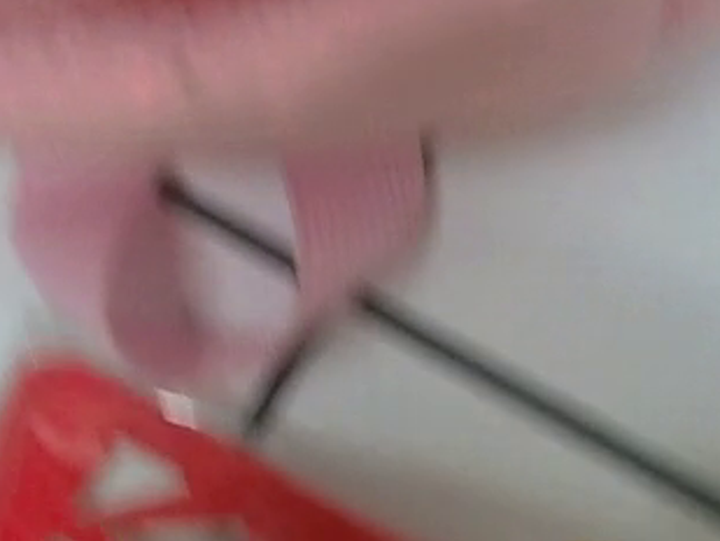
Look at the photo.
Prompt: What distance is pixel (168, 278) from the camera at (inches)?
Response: The depth is 5.7 inches.

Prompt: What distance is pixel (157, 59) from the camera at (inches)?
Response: The depth is 3.8 inches.

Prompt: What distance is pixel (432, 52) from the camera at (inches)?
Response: The depth is 4.0 inches.

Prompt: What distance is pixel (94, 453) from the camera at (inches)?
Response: The depth is 5.3 inches.

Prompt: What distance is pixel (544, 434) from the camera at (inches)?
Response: The depth is 5.5 inches.

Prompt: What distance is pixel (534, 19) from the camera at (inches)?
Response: The depth is 4.1 inches.

